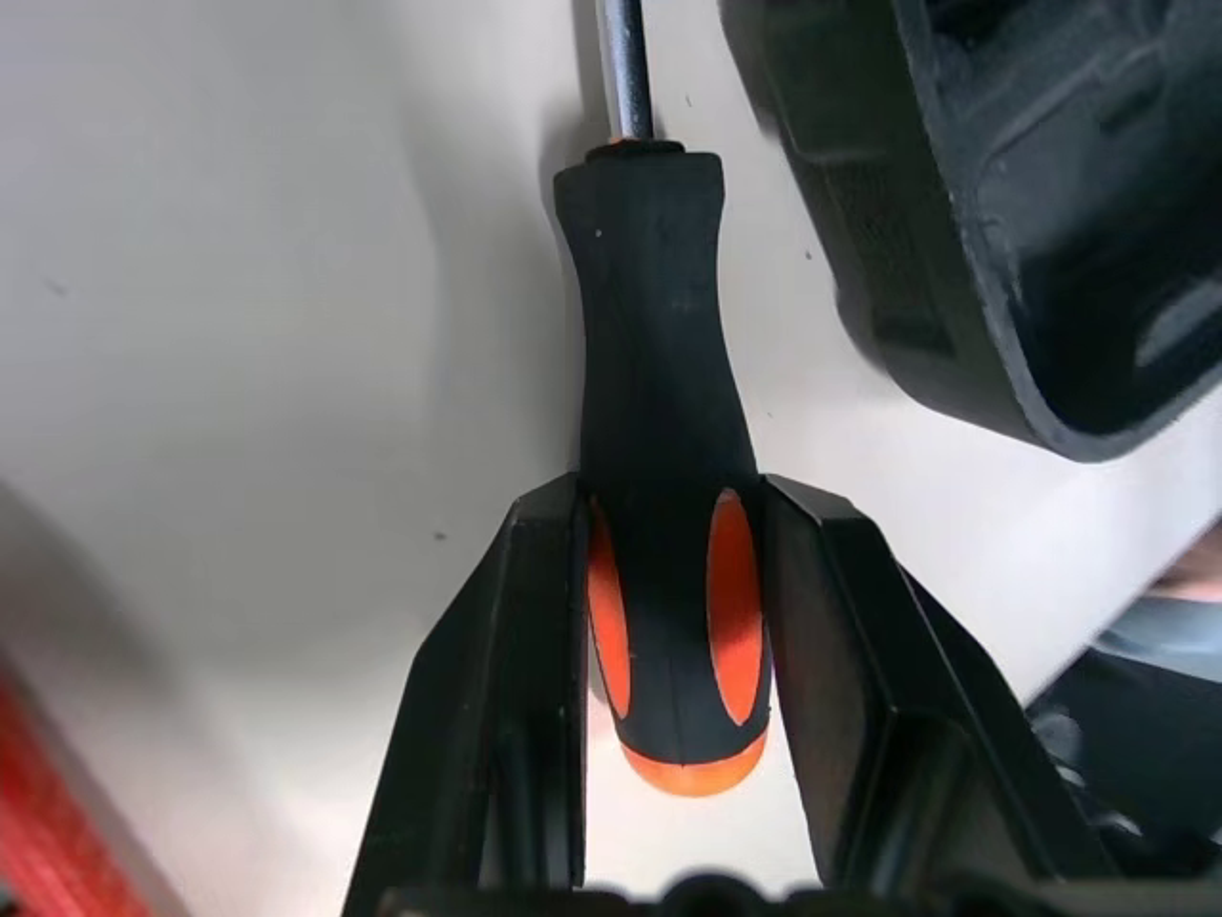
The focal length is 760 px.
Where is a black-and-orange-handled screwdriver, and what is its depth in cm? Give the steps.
Pixel: (669, 459)
Endpoints: (582, 403), (735, 390)
Apparent size = √((735 − 582)² + (403 − 390)²) = 154 px
Real size ≈ 1.8 cm
Depth = focal length × real size ÷ apparent size = 760 × 1.8 ÷ 154 = 8.9 cm
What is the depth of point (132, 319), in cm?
7.4
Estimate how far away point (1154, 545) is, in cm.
18.1
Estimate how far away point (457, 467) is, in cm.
9.2
